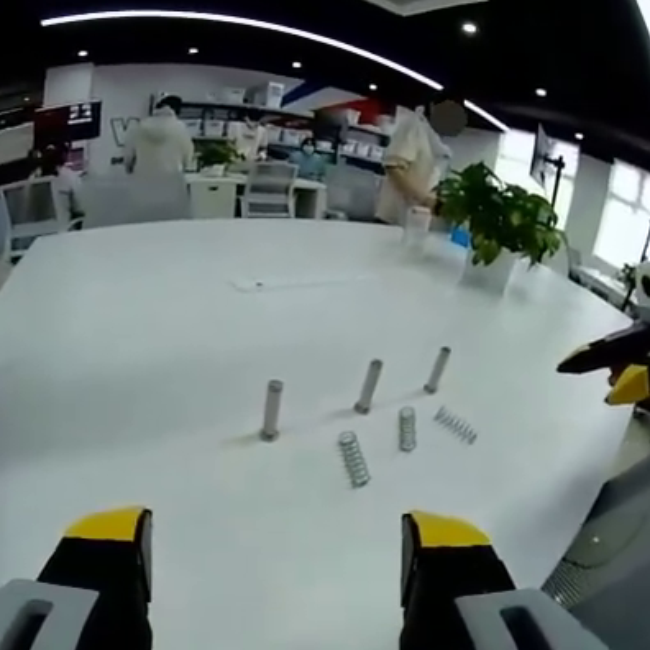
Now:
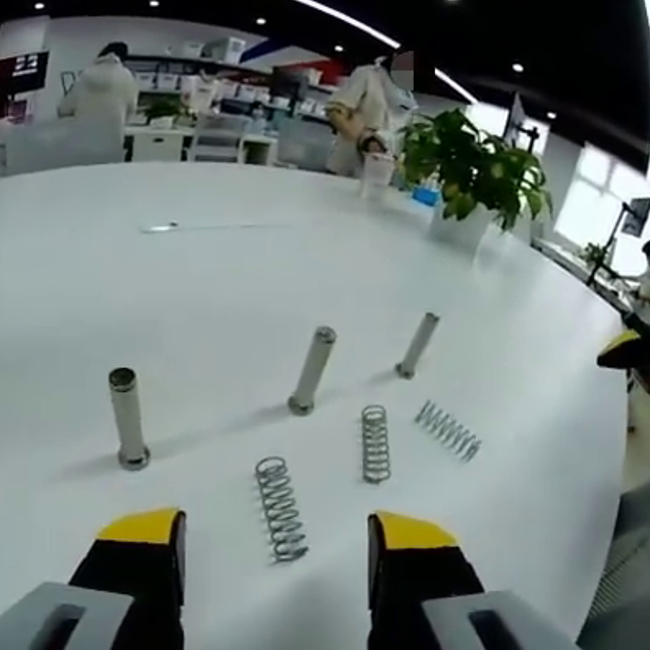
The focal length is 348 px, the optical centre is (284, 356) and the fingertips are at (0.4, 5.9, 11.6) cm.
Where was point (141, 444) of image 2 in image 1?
[274, 425]
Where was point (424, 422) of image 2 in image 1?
[440, 420]
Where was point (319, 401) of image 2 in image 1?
[373, 405]
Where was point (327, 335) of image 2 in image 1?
[377, 364]
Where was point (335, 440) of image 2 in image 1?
[383, 429]
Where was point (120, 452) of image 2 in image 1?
[262, 430]
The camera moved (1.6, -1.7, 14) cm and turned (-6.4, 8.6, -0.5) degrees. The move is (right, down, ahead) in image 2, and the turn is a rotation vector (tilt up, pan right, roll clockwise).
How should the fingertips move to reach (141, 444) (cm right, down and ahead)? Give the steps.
Match in image 1: (274, 425)
Lens distortion: too large to triangulate
Estimated depth ≈ 15.2 cm
Right of the camera ≈ -6.8 cm
Down from the camera ≈ 4.2 cm
From the fingertips = (right, down, depth) − fingertips = (-6.8, 4.2, 15.2) − (0.4, 5.9, 11.6) = (-7.2, -1.7, 3.6) cm
Would closing now pinch that exact spot? no
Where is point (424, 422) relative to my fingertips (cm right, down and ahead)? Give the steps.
Match in image 1: (440, 420)
Lens distortion: too large to triangulate
Estimated depth ≈ 23.1 cm
Right of the camera ≈ 10.0 cm
Down from the camera ≈ 4.7 cm
From the fingertips = (right, down, depth) − fingertips = (10.0, 4.7, 23.1) − (0.4, 5.9, 11.6) = (9.6, -1.2, 11.5) cm
Would closing now pinch that exact spot? no
